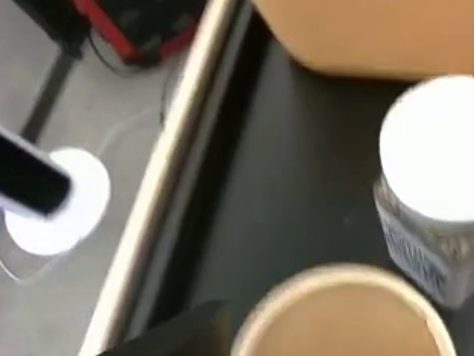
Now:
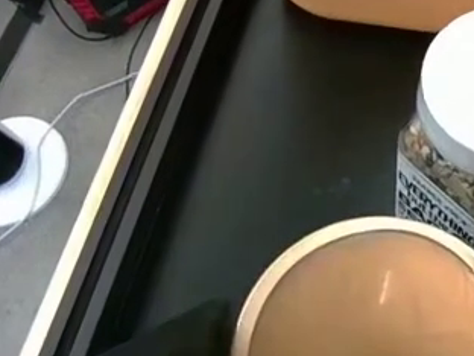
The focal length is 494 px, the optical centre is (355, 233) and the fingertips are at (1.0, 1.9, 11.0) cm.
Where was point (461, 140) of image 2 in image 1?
[412, 202]
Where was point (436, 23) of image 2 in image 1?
[419, 73]
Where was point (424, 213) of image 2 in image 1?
[405, 251]
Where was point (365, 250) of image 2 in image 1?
[333, 302]
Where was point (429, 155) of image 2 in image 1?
[397, 207]
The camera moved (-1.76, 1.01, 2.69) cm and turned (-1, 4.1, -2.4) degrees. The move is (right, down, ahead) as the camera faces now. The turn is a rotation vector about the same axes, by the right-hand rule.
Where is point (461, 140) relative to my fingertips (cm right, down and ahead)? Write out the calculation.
Same point in image 1: (412, 202)
Lens distortion: small
Corrected for the turn = (412, 202) rotated by (1, -4.1, 2.4) degrees = (378, 195)
Parallax in x = 378 - 461 = -83 px
Pixels from centre = 378 - 355 = 23 px
Depth = (focal length · move right - pixels from centre · move ahead) / parallax = (494 · (-1.76) - 23 · 2.69) / (-83) = (-869.44 - 61.87) / (-83) = -931.31 / (-83) = 11.2 cm
Right of the camera = (x - centre x) · depth / focal length = (461 - 355) · 11.2 / 494 = 2.4 cm
Down from the camera = (y - centre y) · depth / focal length = (140 - 233) · 11.2 / 494 = -2.1 cm
From the fingertips = (right, down, depth) - fingertips = (2.4, -2.1, 11.2) - (1.0, 1.9, 11.0) = (1.4, -4.0, 0.2) cm
Would closing now pinch that exact spot? no
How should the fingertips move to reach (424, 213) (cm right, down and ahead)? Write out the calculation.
Same point in image 1: (405, 251)
Lens distortion: small
Corrected for the turn = (405, 251) rotated by (1, -4.1, 2.4) degrees = (369, 244)
Parallax in x = 369 - 424 = -55 px
Pixels from centre = 369 - 355 = 14 px
Depth = (focal length · move right - pixels from centre · move ahead) / parallax = (494 · (-1.76) - 14 · 2.69) / (-55) = (-869.44 - 37.66) / (-55) = -907.1 / (-55) = 16.5 cm
Right of the camera = (x - centre x) · depth / focal length = (424 - 355) · 16.5 / 494 = 2.3 cm
Down from the camera = (y - centre y) · depth / focal length = (213 - 233) · 16.5 / 494 = -0.7 cm
From the fingertips = (right, down, depth) - fingertips = (2.3, -0.7, 16.5) - (1.0, 1.9, 11.0) = (1.3, -2.6, 5.5) cm
Would closing now pinch that exact spot? no
